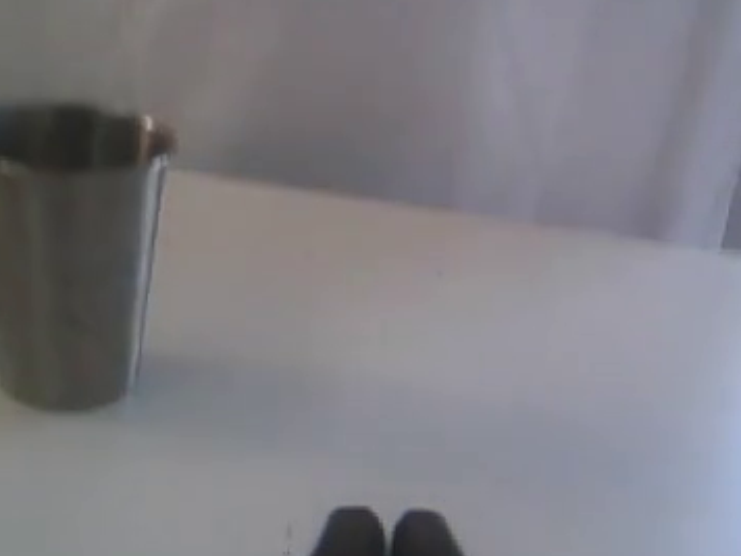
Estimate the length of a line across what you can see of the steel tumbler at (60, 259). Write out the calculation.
True size ≈ 13.7 cm
Endpoints: (57, 411), (64, 105)
Apparent size = sqrt((64 - 57)^2 + (411 - 105)^2) = 306 px
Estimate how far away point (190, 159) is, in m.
0.772
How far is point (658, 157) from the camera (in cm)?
74.7
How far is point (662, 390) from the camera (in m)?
0.553
